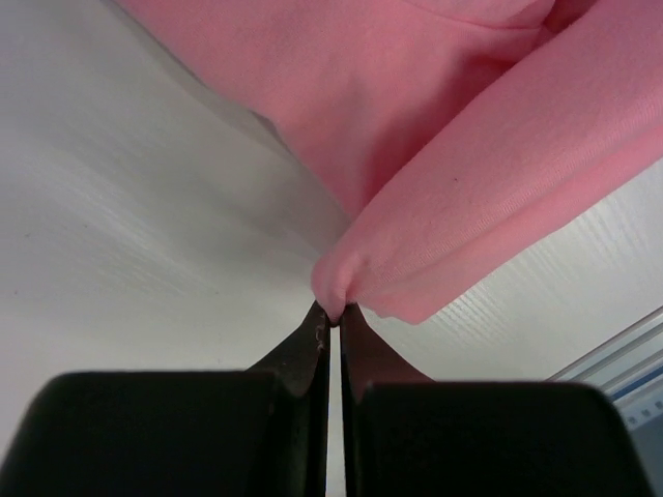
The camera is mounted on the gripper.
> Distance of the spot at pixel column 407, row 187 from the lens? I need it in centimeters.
12.4 centimeters
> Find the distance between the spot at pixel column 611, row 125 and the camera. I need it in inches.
4.6 inches
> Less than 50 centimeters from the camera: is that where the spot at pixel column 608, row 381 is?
Yes
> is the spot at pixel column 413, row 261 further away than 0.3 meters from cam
No
